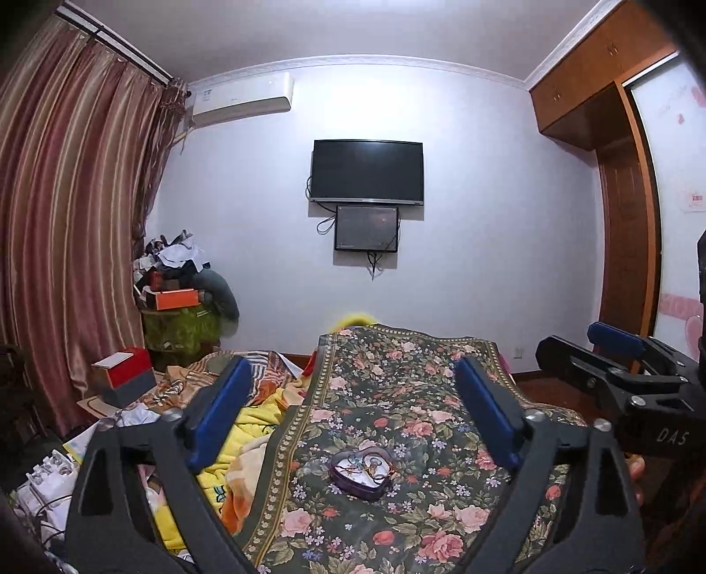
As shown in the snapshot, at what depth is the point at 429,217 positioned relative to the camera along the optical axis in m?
1.722

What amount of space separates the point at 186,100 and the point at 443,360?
9.095 ft

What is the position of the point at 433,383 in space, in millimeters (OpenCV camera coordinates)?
(256, 321, 814)

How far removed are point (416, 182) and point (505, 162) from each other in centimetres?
77.1

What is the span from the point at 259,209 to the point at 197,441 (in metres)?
1.885

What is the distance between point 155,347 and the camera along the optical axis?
1.402 m

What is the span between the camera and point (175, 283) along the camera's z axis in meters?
1.394

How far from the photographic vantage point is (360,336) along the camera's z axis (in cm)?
102.7

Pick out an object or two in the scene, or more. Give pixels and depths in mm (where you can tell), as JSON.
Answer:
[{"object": "curtain", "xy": [66, 220]}, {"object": "dark floral cloth", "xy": [397, 397]}, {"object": "purple heart-shaped box", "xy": [361, 473], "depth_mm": 352}]

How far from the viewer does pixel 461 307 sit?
1.773 meters

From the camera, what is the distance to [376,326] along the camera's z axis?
3.722 feet

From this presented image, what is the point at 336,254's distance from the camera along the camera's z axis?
5.823 ft

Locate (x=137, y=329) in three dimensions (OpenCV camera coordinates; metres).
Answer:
(-1.432, 0.294, 1.346)

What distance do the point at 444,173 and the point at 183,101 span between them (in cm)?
226.4

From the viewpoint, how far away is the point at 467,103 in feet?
5.292

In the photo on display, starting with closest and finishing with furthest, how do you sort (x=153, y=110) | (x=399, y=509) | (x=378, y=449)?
(x=399, y=509), (x=378, y=449), (x=153, y=110)

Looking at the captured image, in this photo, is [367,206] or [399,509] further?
[367,206]
